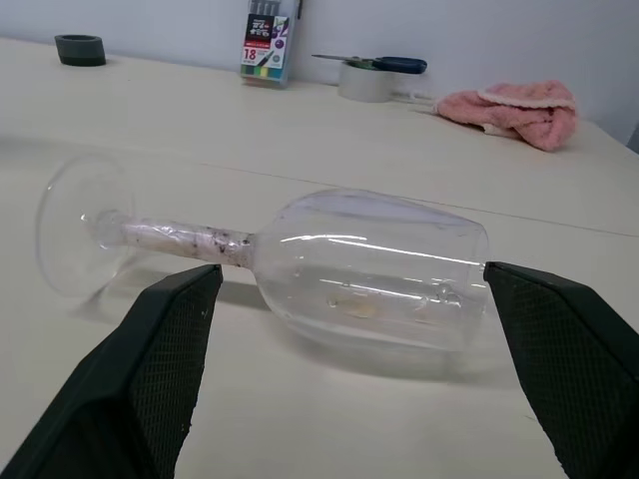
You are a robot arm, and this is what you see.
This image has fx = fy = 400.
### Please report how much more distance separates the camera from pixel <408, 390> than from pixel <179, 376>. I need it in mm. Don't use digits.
ninety-one millimetres

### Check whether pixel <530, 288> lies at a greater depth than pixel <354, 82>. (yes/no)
no

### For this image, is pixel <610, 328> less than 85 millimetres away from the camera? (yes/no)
yes

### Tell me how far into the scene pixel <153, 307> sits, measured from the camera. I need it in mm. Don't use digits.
seventy-one millimetres

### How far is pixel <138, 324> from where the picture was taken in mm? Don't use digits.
sixty-seven millimetres

